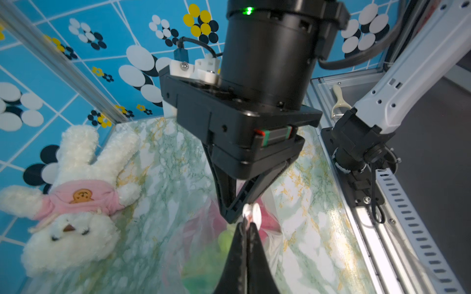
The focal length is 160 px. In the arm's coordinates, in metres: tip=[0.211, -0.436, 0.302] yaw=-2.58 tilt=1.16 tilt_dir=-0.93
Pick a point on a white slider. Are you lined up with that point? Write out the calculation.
White slider: at (253, 212)
Going straight down, the gripper lands at: (269, 266)
Error right in the image ≈ 0.004 m
Error up in the image ≈ 0.015 m
Image right, in the arm's axes = (cos(yaw), sin(yaw)) = (cos(-2.58), sin(-2.58)) = (-0.846, -0.533)
Image up, in the arm's axes = (-sin(yaw), cos(yaw)) = (0.533, -0.846)
Move = error right × image right + error up × image up = 0.004 × (-0.846, -0.533) + 0.015 × (0.533, -0.846) = (0.005, -0.015) m
Target = tip + move = (0.211, -0.436) + (0.005, -0.015) = (0.216, -0.451) m
Length of the move = √(0.005² + (-0.015)²) = 0.016 m
Lined up (within 0.02 m)? 0.016 < 0.02, so yes
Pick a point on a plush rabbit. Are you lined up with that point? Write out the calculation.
Plush rabbit: at (76, 203)
Going straight down, the gripper lands at: (269, 266)
Error right in the image ≈ -0.393 m
Error up in the image ≈ 0.098 m
Image right, in the arm's axes = (cos(yaw), sin(yaw)) = (cos(-2.58), sin(-2.58)) = (-0.846, -0.533)
Image up, in the arm's axes = (-sin(yaw), cos(yaw)) = (0.533, -0.846)
Move = error right × image right + error up × image up = -0.393 × (-0.846, -0.533) + 0.098 × (0.533, -0.846) = (0.385, 0.127) m
Target = tip + move = (0.211, -0.436) + (0.385, 0.127) = (0.596, -0.309) m
Length of the move = √(0.385² + 0.127²) = 0.405 m
Lined up (within 0.02 m)? 0.405 ≥ 0.02, so no
